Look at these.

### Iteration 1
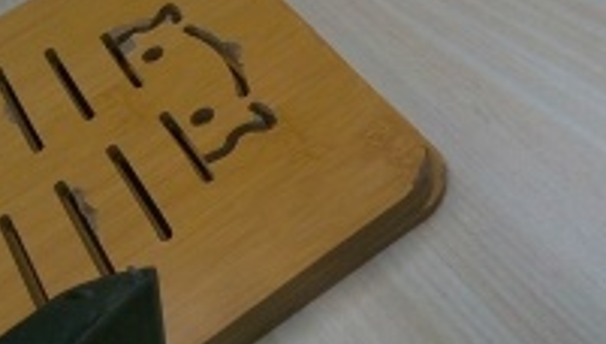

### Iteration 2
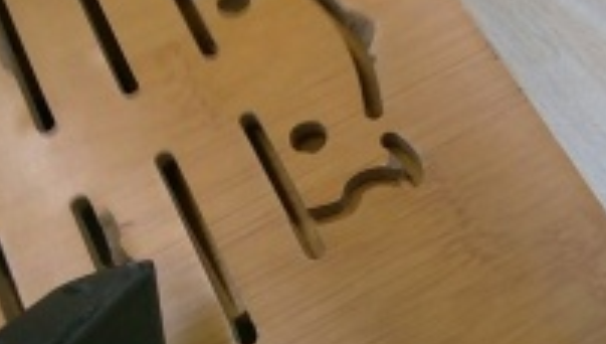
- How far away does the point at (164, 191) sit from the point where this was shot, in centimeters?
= 11.5
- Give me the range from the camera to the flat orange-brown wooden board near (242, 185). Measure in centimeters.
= 11.3
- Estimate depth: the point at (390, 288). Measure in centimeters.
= 10.0
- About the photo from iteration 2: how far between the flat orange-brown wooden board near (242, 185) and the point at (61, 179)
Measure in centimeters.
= 3.3
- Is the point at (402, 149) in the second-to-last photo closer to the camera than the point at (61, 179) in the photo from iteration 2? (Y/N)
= N
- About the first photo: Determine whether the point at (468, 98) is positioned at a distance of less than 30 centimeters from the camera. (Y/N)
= Y
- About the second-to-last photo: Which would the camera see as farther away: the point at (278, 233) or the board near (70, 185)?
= board near (70, 185)
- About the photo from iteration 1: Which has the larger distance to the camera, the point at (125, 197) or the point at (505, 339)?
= point at (125, 197)
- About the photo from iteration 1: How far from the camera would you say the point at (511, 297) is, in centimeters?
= 13.2
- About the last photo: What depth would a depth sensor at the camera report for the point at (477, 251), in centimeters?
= 10.0
